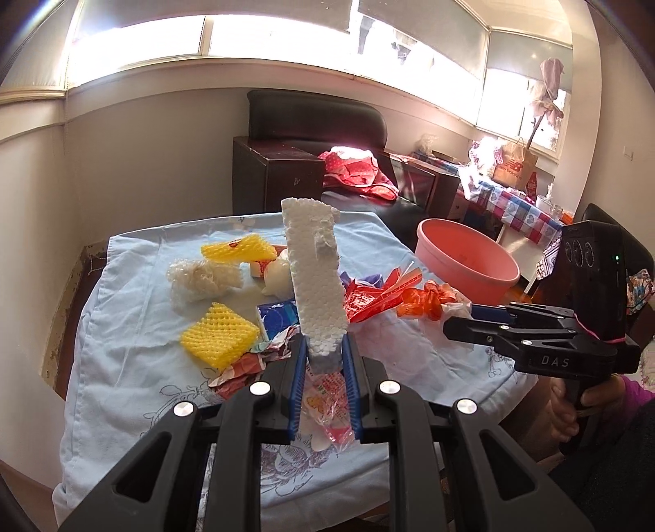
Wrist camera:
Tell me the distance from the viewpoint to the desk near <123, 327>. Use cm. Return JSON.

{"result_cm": 21.7}

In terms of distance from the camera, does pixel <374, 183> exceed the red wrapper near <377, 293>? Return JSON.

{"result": true}

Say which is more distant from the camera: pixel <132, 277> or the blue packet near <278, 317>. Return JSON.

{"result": "pixel <132, 277>"}

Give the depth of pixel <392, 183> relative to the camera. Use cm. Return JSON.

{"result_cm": 121.0}

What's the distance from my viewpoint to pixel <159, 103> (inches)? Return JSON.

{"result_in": 30.8}

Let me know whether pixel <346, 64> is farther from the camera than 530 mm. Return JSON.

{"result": true}

